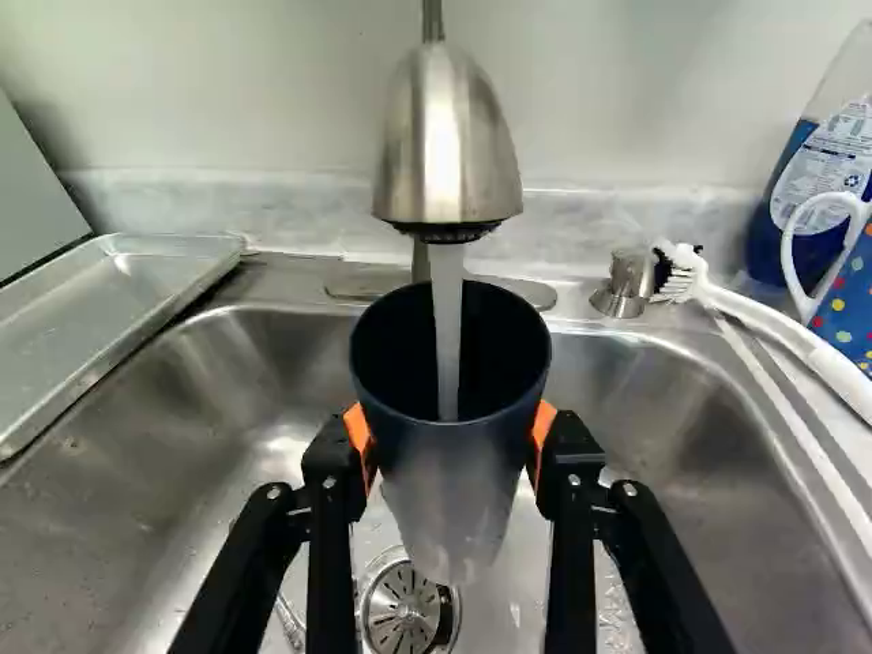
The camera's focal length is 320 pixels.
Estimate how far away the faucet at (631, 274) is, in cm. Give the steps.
True size ≈ 7.1 cm
Opposite edges: (612, 316), (644, 248)
Size in the image = √((644 - 612)² + (316 - 248)²) = 75 px
Distance = focal length · true size / size in the image = 320 · 7.1 / 75 = 30.3 cm
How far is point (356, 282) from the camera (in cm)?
37.6
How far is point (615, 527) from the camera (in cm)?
11.1
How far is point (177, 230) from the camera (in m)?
0.447
